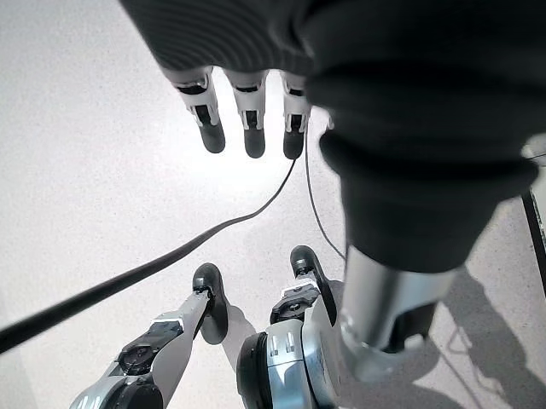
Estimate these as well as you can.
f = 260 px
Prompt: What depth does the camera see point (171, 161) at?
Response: Around 64.6 centimetres.

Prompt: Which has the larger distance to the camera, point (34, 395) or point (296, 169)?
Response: Point (34, 395).

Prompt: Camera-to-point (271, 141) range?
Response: Around 60.2 centimetres.

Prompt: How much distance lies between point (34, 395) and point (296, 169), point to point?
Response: Around 99.3 centimetres.

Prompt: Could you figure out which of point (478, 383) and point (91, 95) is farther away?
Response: Point (91, 95).

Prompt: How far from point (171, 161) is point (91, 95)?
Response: Around 28.5 centimetres.

